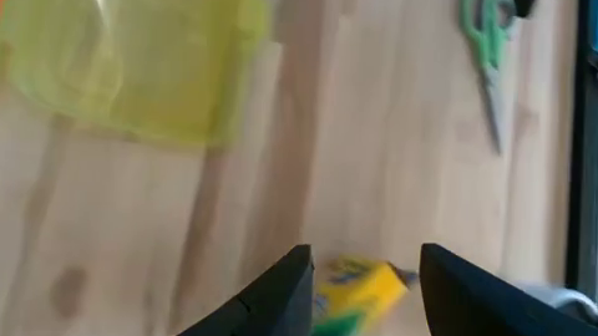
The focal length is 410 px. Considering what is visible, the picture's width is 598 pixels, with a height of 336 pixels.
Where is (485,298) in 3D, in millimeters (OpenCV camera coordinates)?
(33, 23, 68)

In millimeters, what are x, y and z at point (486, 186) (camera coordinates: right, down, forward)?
(197, 19, 403)

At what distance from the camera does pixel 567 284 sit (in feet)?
1.388

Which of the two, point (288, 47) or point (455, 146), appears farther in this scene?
point (455, 146)

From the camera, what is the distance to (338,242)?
1.113 feet

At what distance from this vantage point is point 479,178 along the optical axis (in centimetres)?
40.2

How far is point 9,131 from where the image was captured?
10.83 inches

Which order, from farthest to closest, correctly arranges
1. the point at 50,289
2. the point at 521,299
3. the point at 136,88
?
the point at 136,88
the point at 50,289
the point at 521,299

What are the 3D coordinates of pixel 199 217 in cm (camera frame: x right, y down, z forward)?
(-7.3, 3.7, 30.6)

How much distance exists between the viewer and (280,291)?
75 millimetres

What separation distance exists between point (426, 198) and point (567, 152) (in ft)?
0.717

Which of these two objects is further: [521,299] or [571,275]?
[571,275]

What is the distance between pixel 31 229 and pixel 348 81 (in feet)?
0.868

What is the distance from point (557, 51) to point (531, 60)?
1.99 inches

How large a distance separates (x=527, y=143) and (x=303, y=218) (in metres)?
0.282

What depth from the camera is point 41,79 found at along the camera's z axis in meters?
0.282

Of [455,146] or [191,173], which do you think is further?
[455,146]

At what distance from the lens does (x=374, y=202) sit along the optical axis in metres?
0.357

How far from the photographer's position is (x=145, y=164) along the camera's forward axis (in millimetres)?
299

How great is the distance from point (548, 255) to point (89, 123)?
46.2 cm

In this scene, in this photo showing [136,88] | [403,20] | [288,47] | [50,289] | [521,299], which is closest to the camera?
[521,299]

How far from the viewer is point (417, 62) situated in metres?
0.396

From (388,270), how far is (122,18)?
0.865 ft
